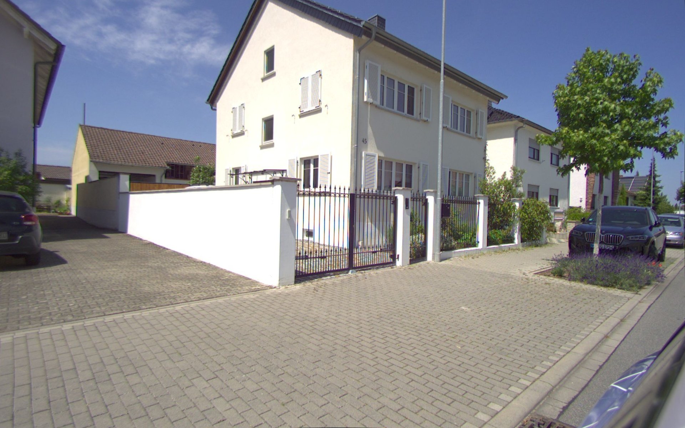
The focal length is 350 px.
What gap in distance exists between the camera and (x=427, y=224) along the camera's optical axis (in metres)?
9.43

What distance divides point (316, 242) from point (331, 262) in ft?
12.4

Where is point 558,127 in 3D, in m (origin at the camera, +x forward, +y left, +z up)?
(8.45, -5.27, 1.89)

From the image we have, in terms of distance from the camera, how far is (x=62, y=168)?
4340cm

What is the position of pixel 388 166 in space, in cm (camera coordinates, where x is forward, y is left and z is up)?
(1302, -187, 153)

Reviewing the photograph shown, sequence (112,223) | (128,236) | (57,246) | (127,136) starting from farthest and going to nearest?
(127,136) > (112,223) > (128,236) > (57,246)

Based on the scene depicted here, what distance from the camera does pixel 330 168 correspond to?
1188 cm

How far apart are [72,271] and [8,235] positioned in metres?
1.28

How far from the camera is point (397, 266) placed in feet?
27.3

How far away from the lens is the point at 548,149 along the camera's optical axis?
23.6 metres

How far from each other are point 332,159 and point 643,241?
8781 millimetres

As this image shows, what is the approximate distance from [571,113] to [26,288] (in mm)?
11506

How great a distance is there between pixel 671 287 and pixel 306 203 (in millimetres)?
9932

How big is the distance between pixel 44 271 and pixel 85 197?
66.4 feet

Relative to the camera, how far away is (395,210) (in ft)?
28.0

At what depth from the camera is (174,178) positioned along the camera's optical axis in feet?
94.6

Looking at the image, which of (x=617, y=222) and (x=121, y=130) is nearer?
(x=617, y=222)

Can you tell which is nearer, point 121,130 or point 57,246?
point 57,246

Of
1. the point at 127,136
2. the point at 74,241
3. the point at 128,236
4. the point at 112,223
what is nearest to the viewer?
the point at 74,241

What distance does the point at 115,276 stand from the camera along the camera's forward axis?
648 cm

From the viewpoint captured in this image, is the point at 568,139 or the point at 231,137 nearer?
the point at 568,139

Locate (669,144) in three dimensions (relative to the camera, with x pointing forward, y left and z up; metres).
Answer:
(7.54, -7.04, 1.34)

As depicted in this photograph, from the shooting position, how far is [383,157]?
12.5 m
